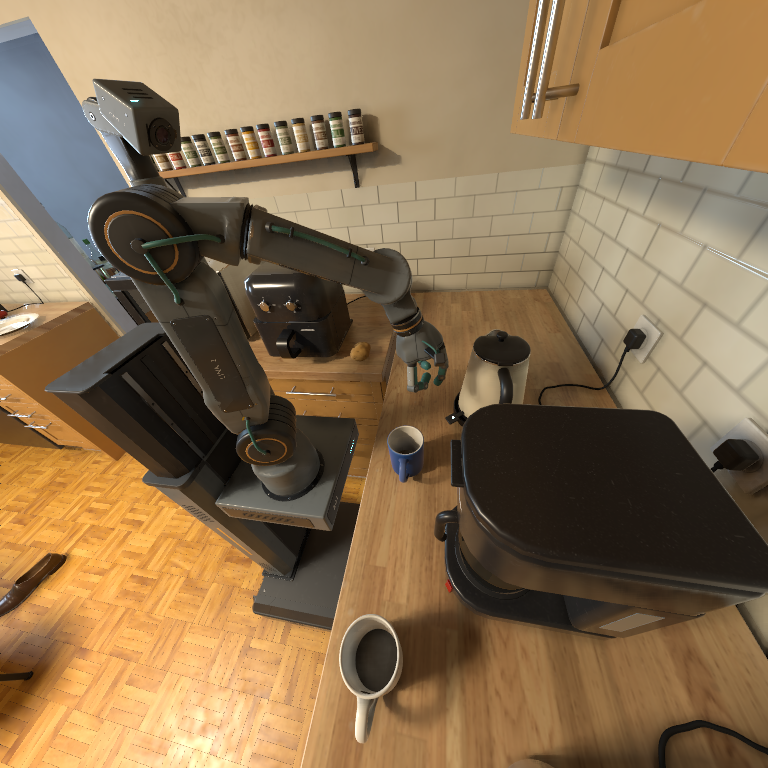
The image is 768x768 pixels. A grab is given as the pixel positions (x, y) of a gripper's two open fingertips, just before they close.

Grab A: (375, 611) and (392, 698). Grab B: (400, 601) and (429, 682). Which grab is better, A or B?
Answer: A

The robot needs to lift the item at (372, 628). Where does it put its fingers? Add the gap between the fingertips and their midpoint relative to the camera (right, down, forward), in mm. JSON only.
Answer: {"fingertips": [[355, 702], [369, 611]], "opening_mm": 90, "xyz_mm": [-29, 371, 384]}

